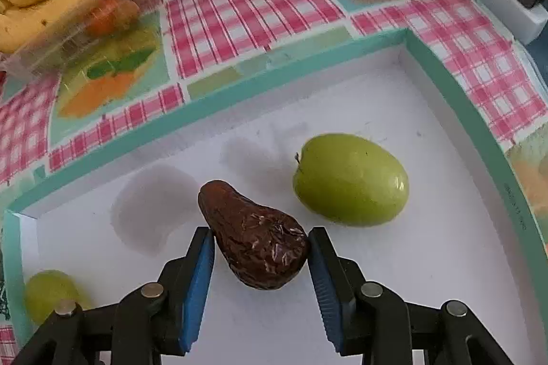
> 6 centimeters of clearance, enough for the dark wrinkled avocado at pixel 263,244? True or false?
true
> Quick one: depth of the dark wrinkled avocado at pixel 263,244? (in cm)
10.4
